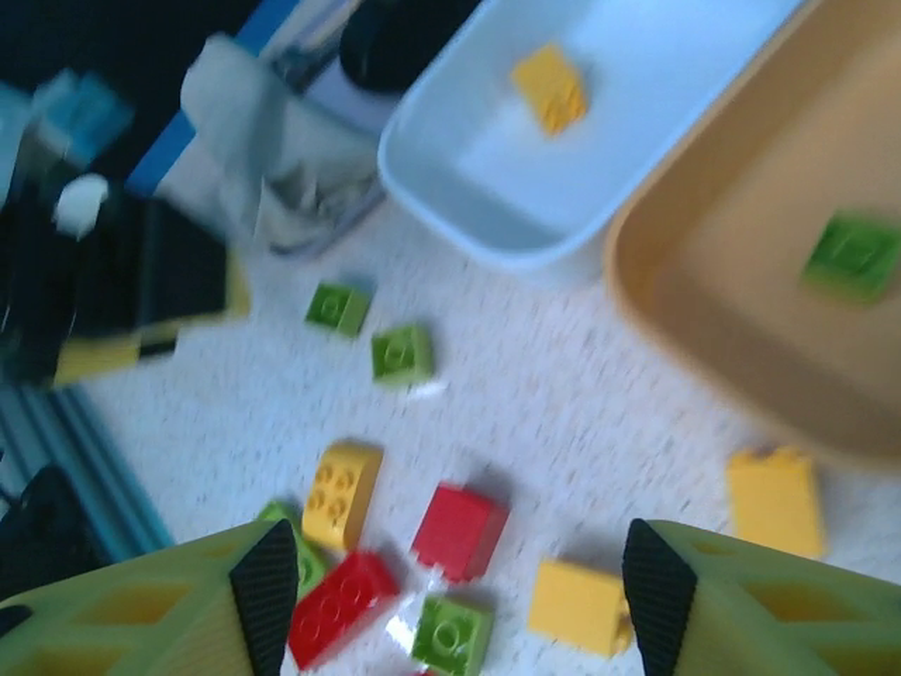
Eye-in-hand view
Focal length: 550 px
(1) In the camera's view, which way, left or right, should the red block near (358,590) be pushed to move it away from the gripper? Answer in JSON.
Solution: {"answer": "left"}
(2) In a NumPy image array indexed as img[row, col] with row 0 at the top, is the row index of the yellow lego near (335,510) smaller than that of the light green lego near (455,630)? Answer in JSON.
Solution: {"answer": "yes"}
